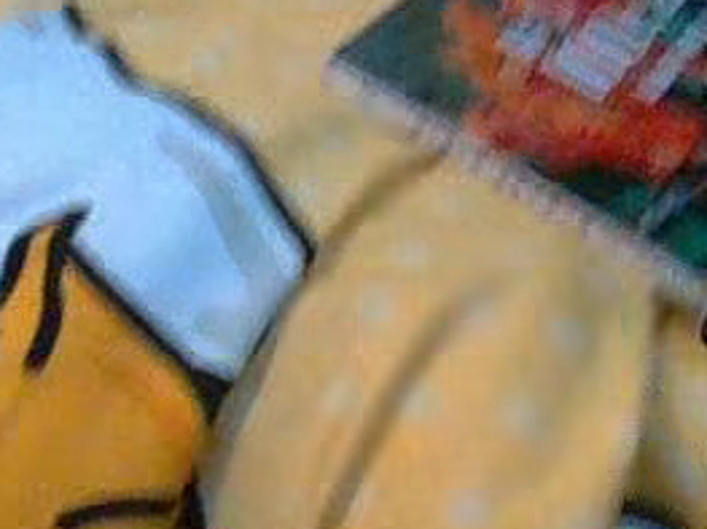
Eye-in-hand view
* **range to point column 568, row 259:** 30 cm
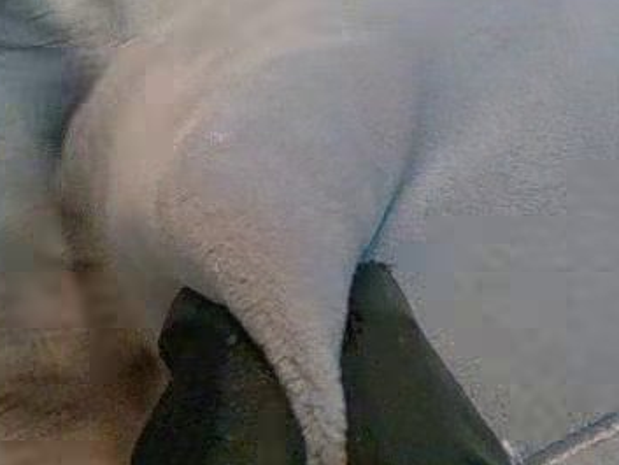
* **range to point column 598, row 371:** 10 cm
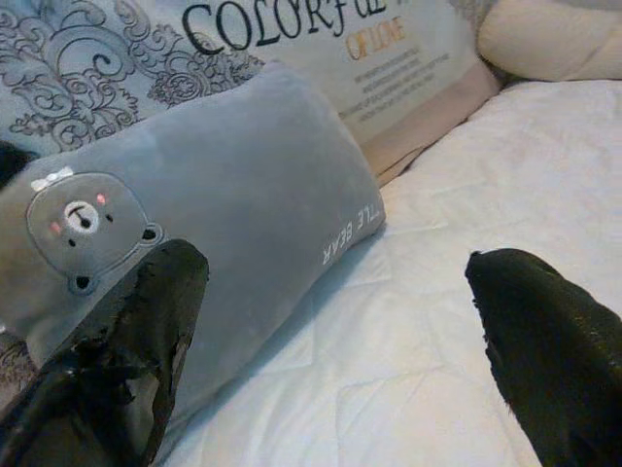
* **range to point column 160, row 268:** 8 cm
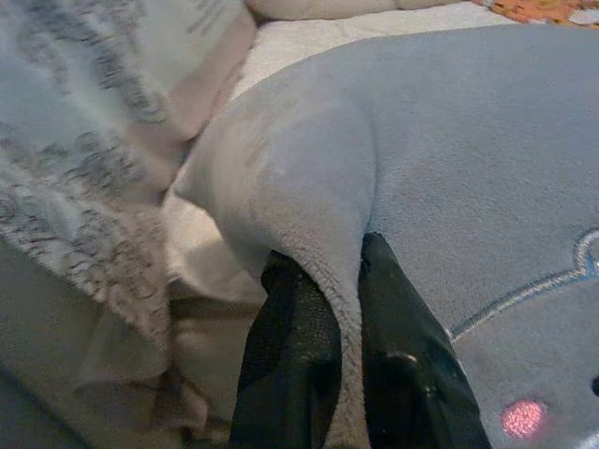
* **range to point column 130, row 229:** 34 cm
